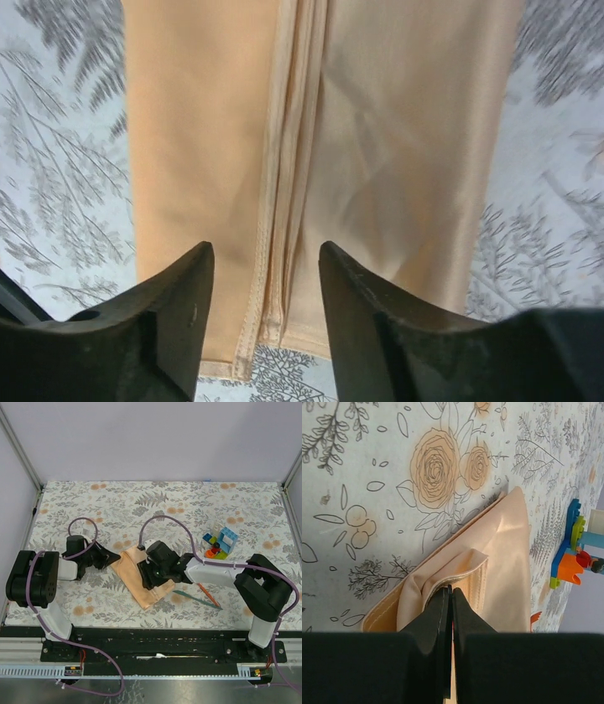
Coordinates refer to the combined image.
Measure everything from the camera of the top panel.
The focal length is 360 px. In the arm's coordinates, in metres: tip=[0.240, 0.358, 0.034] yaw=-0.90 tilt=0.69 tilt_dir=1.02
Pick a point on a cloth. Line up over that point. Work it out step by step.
Cloth: pixel (387, 159)
Spot straight below the gripper: (280, 232)
Gap right in the image ≈ 0.046 m
Gap up in the image ≈ 0.036 m
Image right, in the arm's axes = (cos(yaw), sin(yaw)) = (cos(-0.90), sin(-0.90)) = (0.622, -0.783)
Image up, in the arm's axes = (-sin(yaw), cos(yaw)) = (0.783, 0.622)
Move = gap right × image right + gap up × image up = 0.046 × (0.622, -0.783) + 0.036 × (0.783, 0.622) = (0.057, -0.014) m
Goal = tip + move = (0.240, 0.358) + (0.057, -0.014) = (0.297, 0.344) m
Length of the move = √(0.057² + (-0.014)²) = 0.059 m
Lined up already (within 0.02 m)? 0.059 ≥ 0.02, so no
